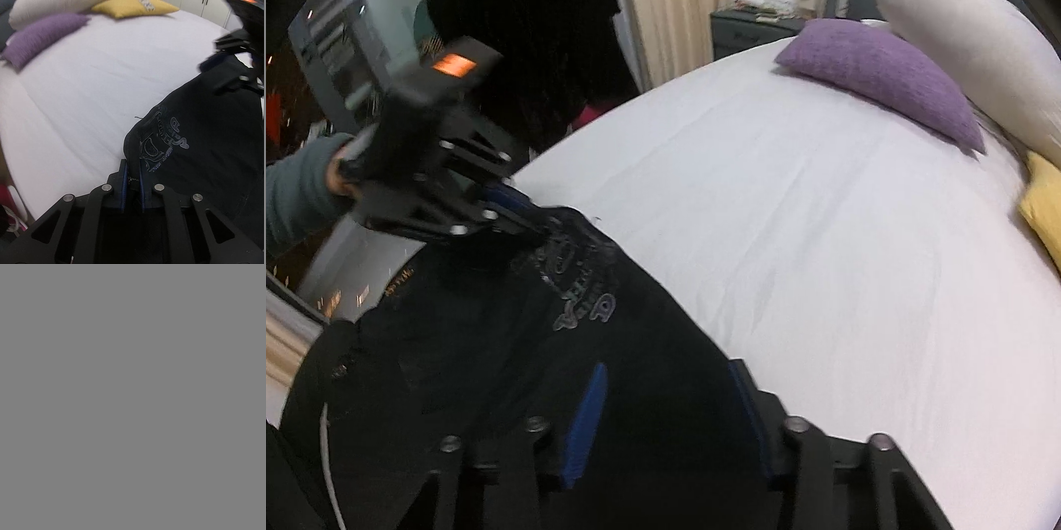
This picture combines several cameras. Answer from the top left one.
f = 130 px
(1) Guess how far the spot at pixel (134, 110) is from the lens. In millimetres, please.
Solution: Looks like 222 millimeters.
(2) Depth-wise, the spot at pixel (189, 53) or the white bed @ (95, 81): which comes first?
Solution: Pretty sure it's the white bed @ (95, 81).
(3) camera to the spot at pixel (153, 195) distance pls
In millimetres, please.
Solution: Looks like 71 millimeters.
